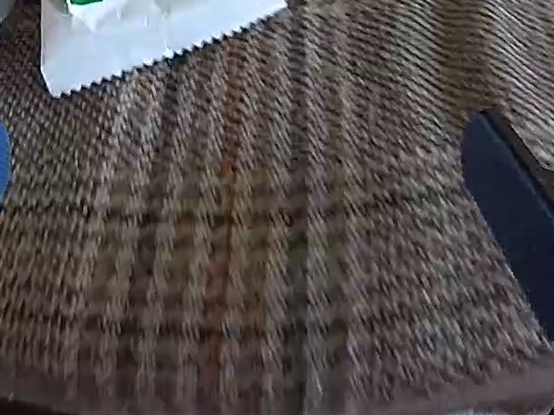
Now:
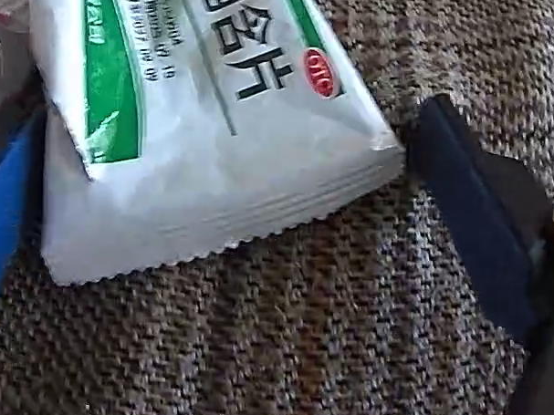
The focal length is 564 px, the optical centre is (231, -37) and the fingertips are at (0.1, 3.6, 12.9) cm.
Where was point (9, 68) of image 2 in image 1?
out of view
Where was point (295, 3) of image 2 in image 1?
out of view
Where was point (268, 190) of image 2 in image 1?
[189, 14]
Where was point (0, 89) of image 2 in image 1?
out of view
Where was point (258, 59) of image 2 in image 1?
out of view
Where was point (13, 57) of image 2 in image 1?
out of view
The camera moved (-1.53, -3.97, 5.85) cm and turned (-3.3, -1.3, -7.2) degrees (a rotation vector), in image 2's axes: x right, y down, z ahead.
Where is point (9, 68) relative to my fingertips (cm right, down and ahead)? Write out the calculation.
Same point in image 1: out of view, so can't triangulate
Depth: about 11.5 cm
Right of the camera: about -4.8 cm
Down from the camera: about 2.3 cm
From the fingertips = (right, down, depth) - fingertips = (-4.8, 2.3, 11.5) - (0.1, 3.6, 12.9) = (-4.9, -1.3, -1.4) cm
If I closed now, would that point be between the fingertips? maybe
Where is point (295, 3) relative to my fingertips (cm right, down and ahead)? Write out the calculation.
Same point in image 1: out of view, so can't triangulate
Depth: about 11.5 cm
Right of the camera = (x - centre x) * depth / focal length = (295 - 231) * 11.5 / 564 = 1.3 cm
Down from the camera = (y - centre y) * depth / focal length = (3 - (-37)) * 11.5 / 564 = 0.8 cm
From the fingertips = (right, down, depth) - fingertips = (1.3, 0.8, 11.5) - (0.1, 3.6, 12.9) = (1.2, -2.8, -1.4) cm
If I closed now, would that point be between the fingertips? no
